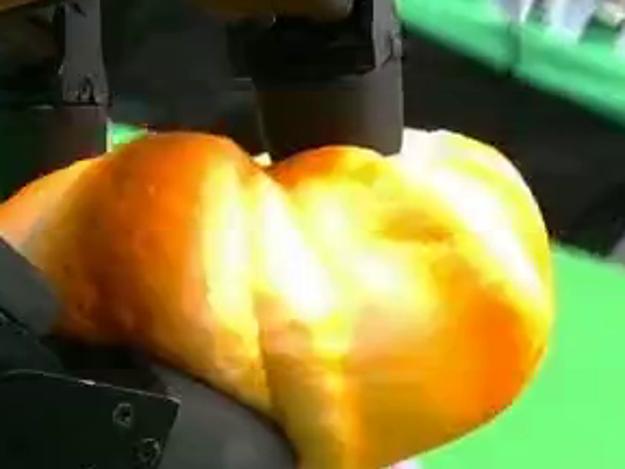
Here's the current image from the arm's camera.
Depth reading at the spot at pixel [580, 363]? 43.3 centimetres
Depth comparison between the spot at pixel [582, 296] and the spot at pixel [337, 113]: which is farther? The spot at pixel [582, 296]
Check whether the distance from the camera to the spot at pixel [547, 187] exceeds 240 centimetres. No
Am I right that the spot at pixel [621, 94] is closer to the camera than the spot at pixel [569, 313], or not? No
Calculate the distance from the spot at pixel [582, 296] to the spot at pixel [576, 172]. 49.7 centimetres
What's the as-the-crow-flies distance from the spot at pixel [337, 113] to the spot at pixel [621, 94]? 85.5 centimetres
